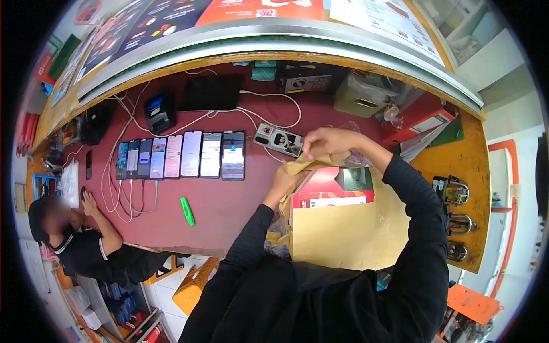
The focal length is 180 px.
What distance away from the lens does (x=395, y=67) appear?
0.636ft

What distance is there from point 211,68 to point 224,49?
0.481 meters

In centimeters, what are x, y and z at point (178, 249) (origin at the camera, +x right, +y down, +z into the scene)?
(-38.6, 27.5, 53.5)

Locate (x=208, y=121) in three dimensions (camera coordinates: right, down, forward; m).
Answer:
(-0.264, -0.201, 0.580)

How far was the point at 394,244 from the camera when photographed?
0.380 metres

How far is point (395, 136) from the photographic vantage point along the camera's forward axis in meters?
0.564

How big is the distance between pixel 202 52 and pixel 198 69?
1.403ft

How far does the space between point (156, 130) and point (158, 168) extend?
14.5cm

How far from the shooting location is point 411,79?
0.570ft

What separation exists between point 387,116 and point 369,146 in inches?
11.85

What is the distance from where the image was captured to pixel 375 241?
1.269ft

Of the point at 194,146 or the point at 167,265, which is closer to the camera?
the point at 194,146

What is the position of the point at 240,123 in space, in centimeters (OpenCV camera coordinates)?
(-14.2, -18.3, 58.1)

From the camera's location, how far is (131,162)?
540 millimetres

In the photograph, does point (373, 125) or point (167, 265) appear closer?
point (373, 125)

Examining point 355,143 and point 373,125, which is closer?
point 355,143

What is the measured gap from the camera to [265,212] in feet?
1.424

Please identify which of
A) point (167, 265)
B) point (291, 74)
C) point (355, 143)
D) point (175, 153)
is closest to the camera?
point (355, 143)

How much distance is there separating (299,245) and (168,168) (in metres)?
0.523

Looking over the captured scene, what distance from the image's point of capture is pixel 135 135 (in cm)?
54.6

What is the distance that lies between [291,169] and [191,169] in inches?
14.13

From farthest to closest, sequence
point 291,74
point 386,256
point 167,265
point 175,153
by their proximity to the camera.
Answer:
point 167,265
point 175,153
point 291,74
point 386,256

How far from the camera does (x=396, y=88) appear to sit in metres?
0.429
